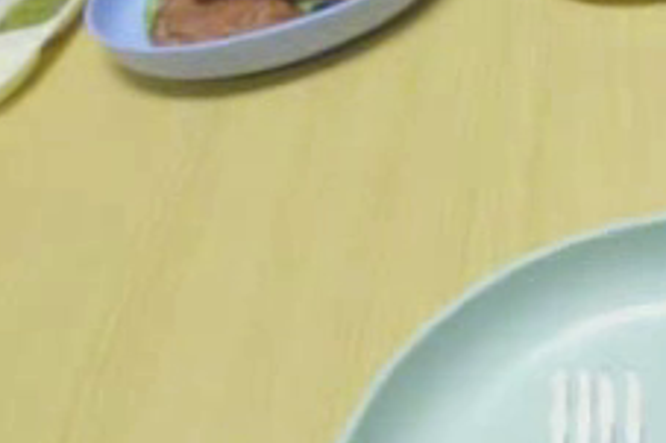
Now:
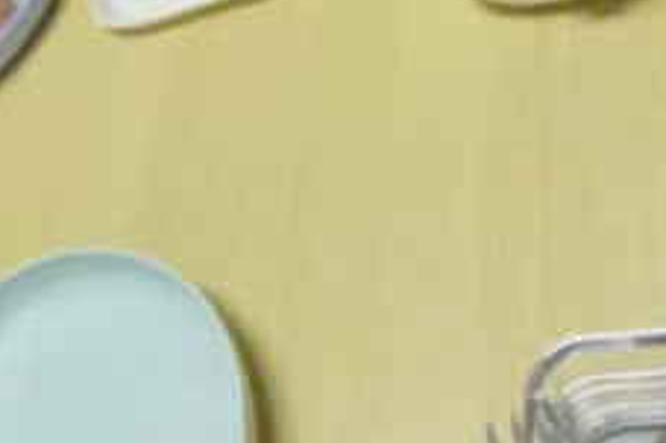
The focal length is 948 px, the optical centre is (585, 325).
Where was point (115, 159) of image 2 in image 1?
[653, 133]
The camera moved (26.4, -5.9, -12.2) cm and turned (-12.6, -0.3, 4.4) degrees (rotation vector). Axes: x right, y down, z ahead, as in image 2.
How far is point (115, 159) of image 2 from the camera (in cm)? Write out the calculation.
Match in image 1: (653, 133)
Lens distortion: too large to triangulate
Depth ≈ 44.6 cm
